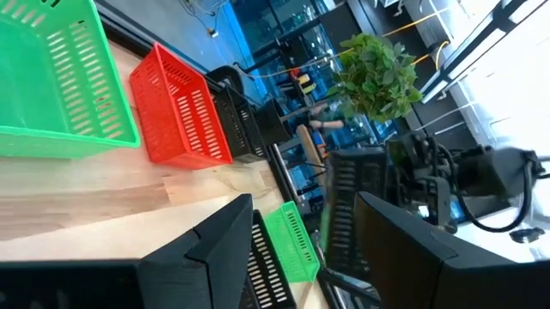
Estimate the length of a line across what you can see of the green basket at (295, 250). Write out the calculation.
True size: about 14.0 cm
Opposite edges: (277, 209), (307, 281)
Size in the image = sqrt((307 - 277)^2 + (281 - 209)^2) = 78 px
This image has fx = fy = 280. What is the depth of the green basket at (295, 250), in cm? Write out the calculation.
Depth = focal length * true size / size in the image = 280 * 14.0 / 78 = 50.3 cm
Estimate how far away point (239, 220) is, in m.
0.08
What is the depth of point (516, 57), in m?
2.78
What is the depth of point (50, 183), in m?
0.21
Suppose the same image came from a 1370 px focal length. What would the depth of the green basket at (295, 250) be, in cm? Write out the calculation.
Depth = focal length * true size / size in the image = 1370 * 14.0 / 78 = 245.9 cm
